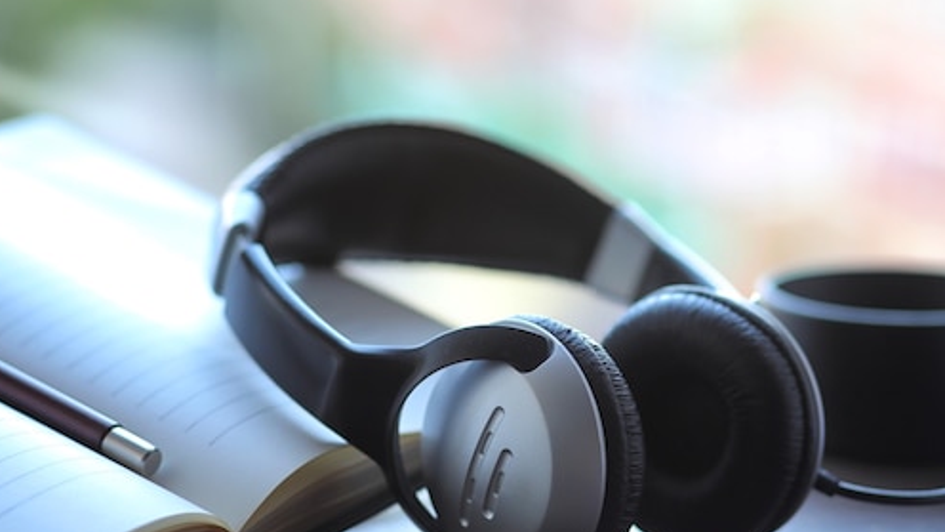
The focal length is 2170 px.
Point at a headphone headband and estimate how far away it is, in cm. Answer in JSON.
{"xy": [442, 210], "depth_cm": 73.3}
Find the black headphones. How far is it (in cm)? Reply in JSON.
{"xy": [532, 376], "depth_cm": 56.2}
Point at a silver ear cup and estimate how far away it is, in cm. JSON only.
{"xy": [517, 466], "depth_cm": 56.5}
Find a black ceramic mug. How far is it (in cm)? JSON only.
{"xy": [909, 357], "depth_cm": 68.4}
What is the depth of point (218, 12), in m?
0.877
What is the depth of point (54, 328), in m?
0.644
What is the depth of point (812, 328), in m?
0.695
